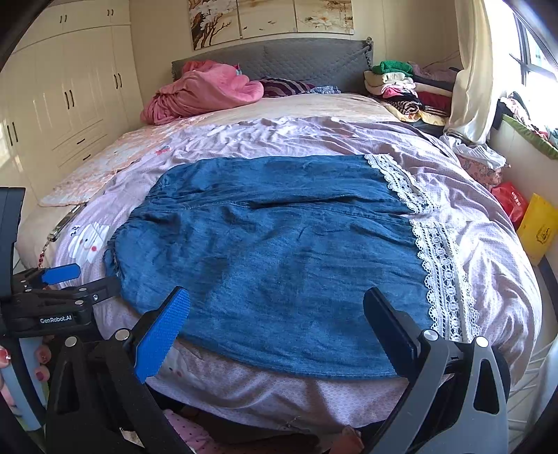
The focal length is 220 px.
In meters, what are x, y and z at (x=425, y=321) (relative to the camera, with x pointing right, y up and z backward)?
(0.145, -0.089, -0.158)

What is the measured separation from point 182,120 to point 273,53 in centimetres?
123.5

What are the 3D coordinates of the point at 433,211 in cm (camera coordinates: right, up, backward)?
(25.0, 2.9, -27.5)

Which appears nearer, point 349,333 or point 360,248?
point 349,333

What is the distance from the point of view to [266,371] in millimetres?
168

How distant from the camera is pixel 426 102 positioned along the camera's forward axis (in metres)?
1.157

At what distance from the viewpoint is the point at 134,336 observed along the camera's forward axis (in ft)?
0.207

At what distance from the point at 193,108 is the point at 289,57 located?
44.84 inches

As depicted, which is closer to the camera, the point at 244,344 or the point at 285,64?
the point at 244,344

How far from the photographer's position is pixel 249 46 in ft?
5.118

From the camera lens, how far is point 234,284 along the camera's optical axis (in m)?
0.211

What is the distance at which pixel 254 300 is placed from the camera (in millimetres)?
202

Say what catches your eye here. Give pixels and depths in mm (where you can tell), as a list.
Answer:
- grey headboard (314, 59): 1558 mm
- cream curtain (470, 77)
- pink blanket (205, 90): 1127 mm

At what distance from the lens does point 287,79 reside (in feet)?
5.655

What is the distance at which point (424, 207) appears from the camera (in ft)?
0.885

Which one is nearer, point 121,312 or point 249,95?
point 121,312

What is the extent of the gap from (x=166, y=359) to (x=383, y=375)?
230 millimetres

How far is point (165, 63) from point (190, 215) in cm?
284.0
